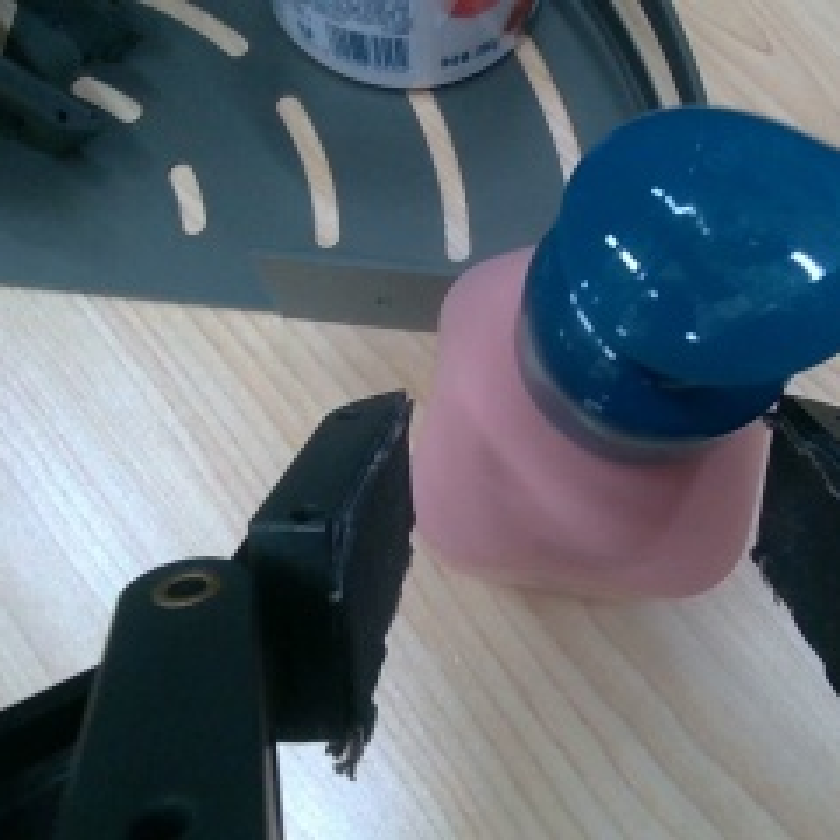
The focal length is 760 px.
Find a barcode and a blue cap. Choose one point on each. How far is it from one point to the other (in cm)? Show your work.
Barcode: at (372, 50), depth ~ 22.8 cm
Blue cap: at (740, 246), depth ~ 8.3 cm
Gap across the image ~ 11.4 cm
Depth gap = 22.8 - 8.3 = 14.5 cm
Distance = sqrt(gap across the image**2 + depth gap**2) = sqrt(11.4**2 + 14.5**2) = 18.4 cm
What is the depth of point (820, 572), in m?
0.089
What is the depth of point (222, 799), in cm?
4.7
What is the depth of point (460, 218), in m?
0.238
